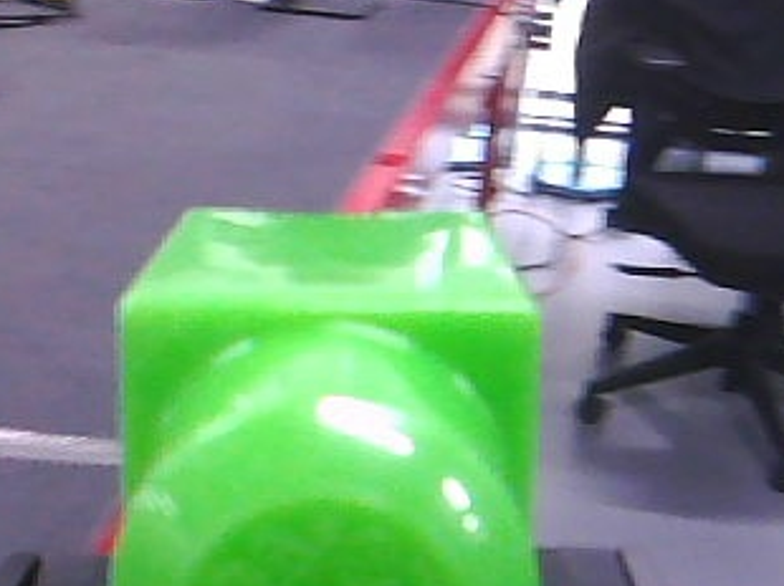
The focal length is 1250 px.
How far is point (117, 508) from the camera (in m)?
0.648
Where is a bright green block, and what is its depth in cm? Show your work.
Position in the image: (324, 562)
Edges: (115, 572), (535, 579)
Size in pixels = √((535 − 115)² + (579 − 572)²) = 420 px
Real size ≈ 3.0 cm
Distance = focal length × real size / size in pixels = 1250 × 3.0 / 420 = 8.9 cm
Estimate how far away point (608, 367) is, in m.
2.638
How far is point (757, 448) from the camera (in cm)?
235.1
